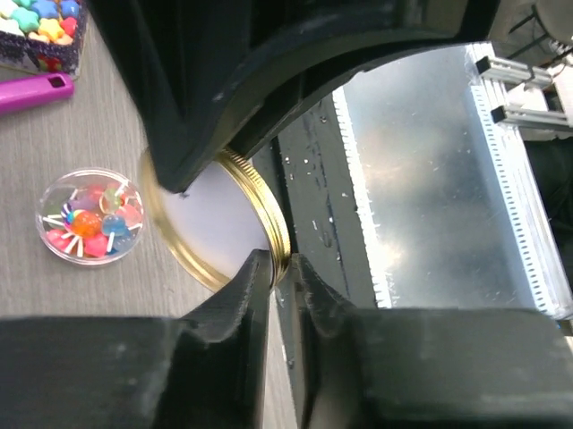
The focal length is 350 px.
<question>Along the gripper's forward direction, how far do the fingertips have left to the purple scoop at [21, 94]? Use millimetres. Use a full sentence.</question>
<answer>Projected onto the approach axis, the distance from the fingertips to the purple scoop at [21, 94] comes to 210 mm.</answer>
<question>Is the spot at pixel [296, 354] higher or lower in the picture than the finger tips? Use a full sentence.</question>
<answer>The spot at pixel [296, 354] is lower in the picture.</answer>
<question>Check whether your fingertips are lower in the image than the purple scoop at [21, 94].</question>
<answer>Yes.</answer>
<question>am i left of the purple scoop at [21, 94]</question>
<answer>no</answer>
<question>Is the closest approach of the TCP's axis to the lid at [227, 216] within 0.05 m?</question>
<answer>yes</answer>
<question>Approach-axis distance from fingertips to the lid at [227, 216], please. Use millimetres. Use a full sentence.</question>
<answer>Ignoring sideways offset, the lid at [227, 216] is ahead of the fingertips along the gripper's axis by 9 mm.</answer>
